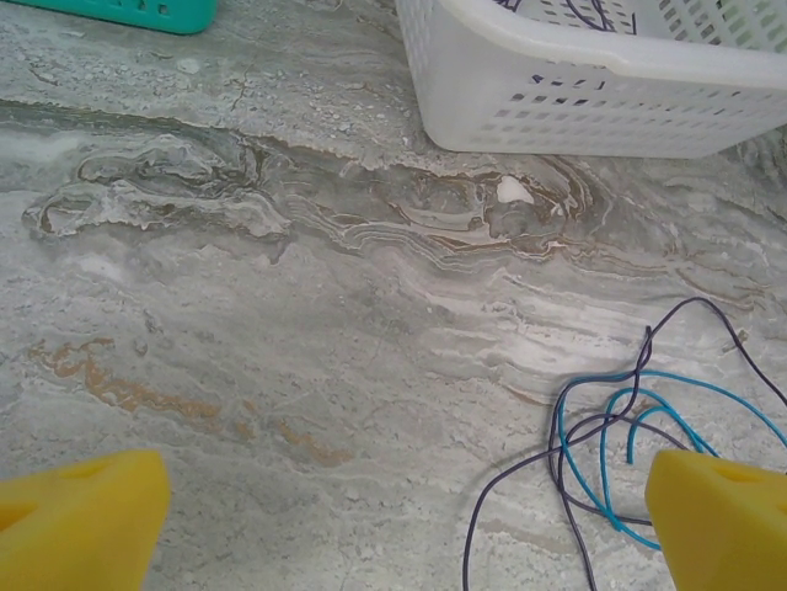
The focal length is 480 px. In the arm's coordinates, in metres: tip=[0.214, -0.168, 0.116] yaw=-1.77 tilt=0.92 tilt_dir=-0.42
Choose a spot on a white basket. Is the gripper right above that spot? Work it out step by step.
White basket: pixel (529, 80)
Going straight down, the gripper lands at: (332, 499)
Offset right in the image ~ 0.056 m
Offset up in the image ~ 0.148 m
Image right, in the arm's axes = (cos(yaw), sin(yaw)) = (cos(-1.77), sin(-1.77)) = (-0.198, -0.980)
Image up, in the arm's axes = (-sin(yaw), cos(yaw)) = (0.980, -0.198)
Move = offset right * image right + offset up * image up = 0.056 * (-0.198, -0.980) + 0.148 * (0.980, -0.198) = (0.134, -0.084) m
Goal = tip + move = (0.214, -0.168) + (0.134, -0.084) = (0.348, -0.252) m
Length of the move = sqrt(0.134**2 + (-0.084)**2) = 0.158 m
Lined up (within 0.02 m)? 0.158 >= 0.02, so no
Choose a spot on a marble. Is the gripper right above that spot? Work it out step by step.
Marble: pixel (288, 296)
Going straight down, the gripper lands at: (332, 499)
Offset right in the image ~ -0.024 m
Offset up in the image ~ 0.081 m
Image right, in the arm's axes = (cos(yaw), sin(yaw)) = (cos(-1.77), sin(-1.77)) = (-0.198, -0.980)
Image up, in the arm's axes = (-sin(yaw), cos(yaw)) = (0.980, -0.198)
Move = offset right * image right + offset up * image up = -0.024 * (-0.198, -0.980) + 0.081 * (0.980, -0.198) = (0.084, 0.007) m
Goal = tip + move = (0.214, -0.168) + (0.084, 0.007) = (0.298, -0.161) m
Length of the move = sqrt(0.084**2 + 0.007**2) = 0.084 m
Lined up (within 0.02 m)? 0.084 >= 0.02, so no
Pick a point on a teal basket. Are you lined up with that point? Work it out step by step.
Teal basket: pixel (185, 17)
Going straight down, the gripper lands at: (332, 499)
Offset right in the image ~ -0.089 m
Offset up in the image ~ 0.214 m
Image right, in the arm's axes = (cos(yaw), sin(yaw)) = (cos(-1.77), sin(-1.77)) = (-0.198, -0.980)
Image up, in the arm's axes = (-sin(yaw), cos(yaw)) = (0.980, -0.198)
Move = offset right * image right + offset up * image up = -0.089 * (-0.198, -0.980) + 0.214 * (0.980, -0.198) = (0.227, 0.045) m
Goal = tip + move = (0.214, -0.168) + (0.227, 0.045) = (0.441, -0.123) m
Length of the move = sqrt(0.227**2 + 0.045**2) = 0.231 m
Lined up (within 0.02 m)? 0.231 >= 0.02, so no
